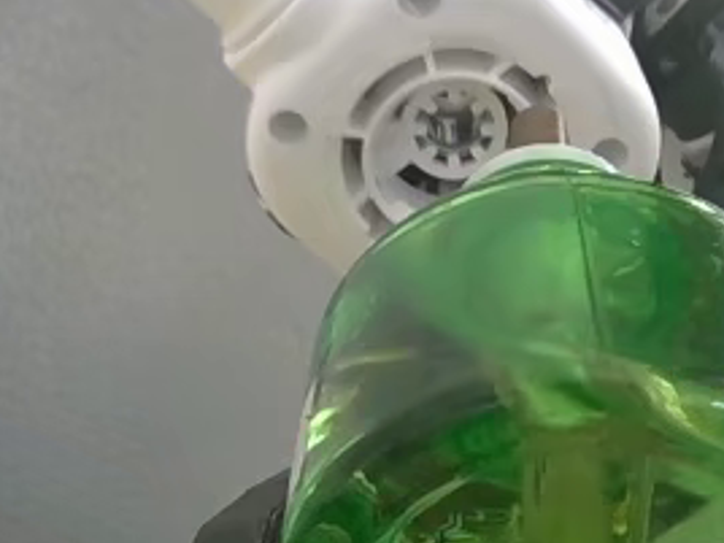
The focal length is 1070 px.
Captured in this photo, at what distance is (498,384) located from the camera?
6.9cm

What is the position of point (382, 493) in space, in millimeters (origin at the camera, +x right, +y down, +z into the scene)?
(1, 15, 72)

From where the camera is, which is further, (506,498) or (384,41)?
(384,41)

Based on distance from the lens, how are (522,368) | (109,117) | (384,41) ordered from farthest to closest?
1. (109,117)
2. (384,41)
3. (522,368)

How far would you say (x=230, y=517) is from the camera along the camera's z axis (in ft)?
0.301

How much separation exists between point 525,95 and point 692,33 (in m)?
0.173

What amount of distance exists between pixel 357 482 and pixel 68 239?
61.8 centimetres

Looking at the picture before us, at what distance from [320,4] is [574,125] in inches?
1.54

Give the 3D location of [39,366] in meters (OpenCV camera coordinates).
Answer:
(-0.196, 0.060, 0.675)

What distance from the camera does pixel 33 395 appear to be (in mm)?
679

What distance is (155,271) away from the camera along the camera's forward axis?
668 mm

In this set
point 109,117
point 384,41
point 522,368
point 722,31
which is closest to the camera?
point 522,368

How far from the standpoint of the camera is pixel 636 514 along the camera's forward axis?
7.2 centimetres

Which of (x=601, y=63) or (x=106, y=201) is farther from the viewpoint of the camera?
(x=106, y=201)

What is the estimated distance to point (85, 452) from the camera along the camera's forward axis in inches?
27.03

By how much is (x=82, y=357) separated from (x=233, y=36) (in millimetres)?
549

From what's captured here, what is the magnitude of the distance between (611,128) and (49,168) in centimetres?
55.0

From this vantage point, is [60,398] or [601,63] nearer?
[601,63]

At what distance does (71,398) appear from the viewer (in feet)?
2.229

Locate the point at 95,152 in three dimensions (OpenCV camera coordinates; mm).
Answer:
(-155, -68, 657)

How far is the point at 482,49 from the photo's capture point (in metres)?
0.147

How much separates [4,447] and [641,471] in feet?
2.191

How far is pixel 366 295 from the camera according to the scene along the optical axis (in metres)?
0.091
